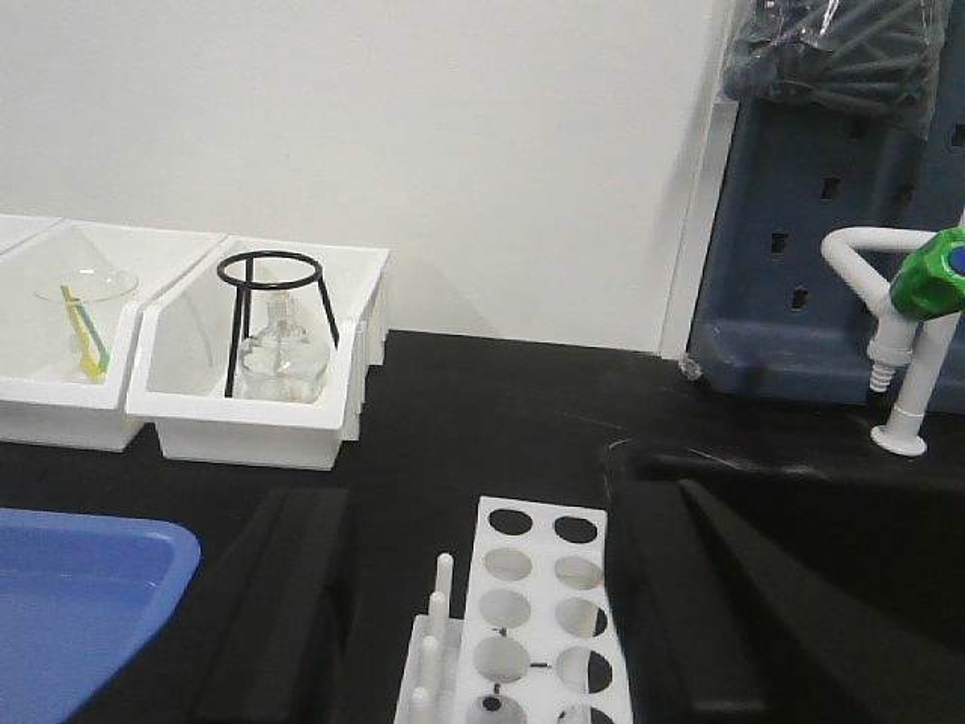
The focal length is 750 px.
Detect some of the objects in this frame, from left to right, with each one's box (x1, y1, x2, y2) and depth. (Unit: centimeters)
- blue tray: [0, 508, 201, 724]; 44.3 cm
- white plastic bin: [0, 220, 225, 451]; 53.3 cm
- white plastic bin: [0, 214, 59, 253]; 72.3 cm
- white plastic bin: [127, 237, 388, 469]; 58.0 cm
- black metal ring stand: [217, 250, 339, 398]; 56.5 cm
- glass flask: [238, 291, 330, 403]; 61.7 cm
- white rack with holes: [395, 498, 633, 724]; 31.8 cm
- dark blue plastic panel: [689, 2, 965, 412]; 76.0 cm
- clear plastic bag: [722, 0, 953, 139]; 59.8 cm
- green plastic object: [890, 228, 965, 321]; 41.0 cm

